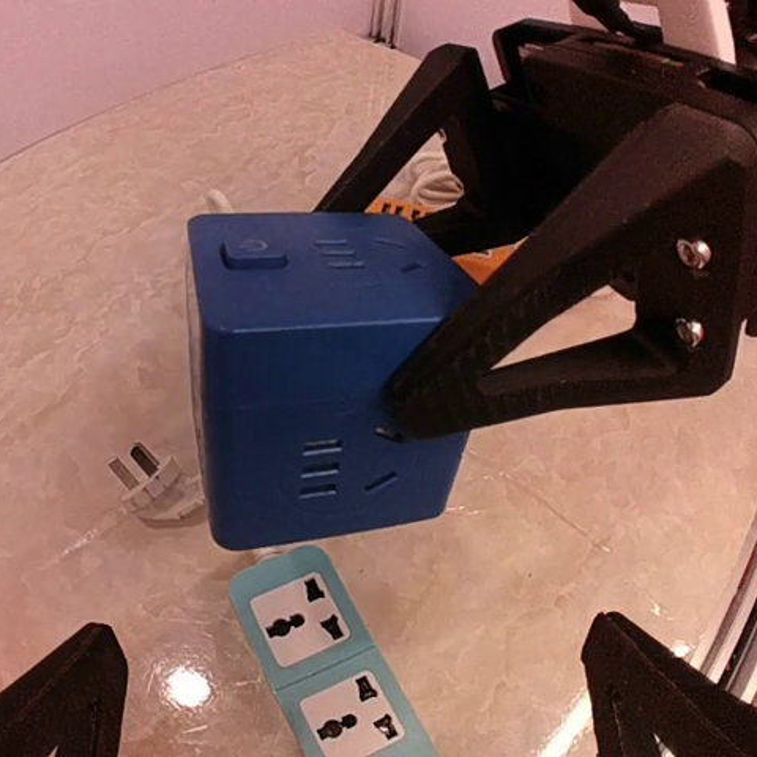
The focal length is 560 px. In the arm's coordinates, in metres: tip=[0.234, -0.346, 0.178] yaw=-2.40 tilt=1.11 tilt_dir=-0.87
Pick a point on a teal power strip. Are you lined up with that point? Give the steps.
Teal power strip: at (338, 693)
Spot straight below the gripper: (325, 706)
Offset right in the image ≈ 0.005 m
Offset up in the image ≈ 0.006 m
Image right, in the arm's axes = (cos(yaw), sin(yaw)) = (cos(-2.40), sin(-2.40)) = (-0.737, -0.675)
Image up, in the arm's axes = (-sin(yaw), cos(yaw)) = (0.675, -0.737)
Move = offset right × image right + offset up × image up = 0.005 × (-0.737, -0.675) + 0.006 × (0.675, -0.737) = (0.000, -0.008) m
New position = tip + move = (0.234, -0.346) + (0.000, -0.008) = (0.234, -0.354) m
Length of the move = √(0.000² + (-0.008)²) = 0.008 m
Lined up (within 0.02 m)? 0.008 < 0.02, so yes
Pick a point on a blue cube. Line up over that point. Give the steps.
Blue cube: at (314, 303)
Spot straight below the gripper: (325, 706)
Offset right in the image ≈ -0.009 m
Offset up in the image ≈ 0.056 m
Image right, in the arm's axes = (cos(yaw), sin(yaw)) = (cos(-2.40), sin(-2.40)) = (-0.737, -0.675)
Image up, in the arm's axes = (-sin(yaw), cos(yaw)) = (0.675, -0.737)
Move = offset right × image right + offset up × image up = -0.009 × (-0.737, -0.675) + 0.056 × (0.675, -0.737) = (0.044, -0.035) m
New position = tip + move = (0.234, -0.346) + (0.044, -0.035) = (0.278, -0.381) m
Length of the move = √(0.044² + (-0.035)²) = 0.056 m
Already lined up (within 0.02 m)? 0.056 ≥ 0.02, so no
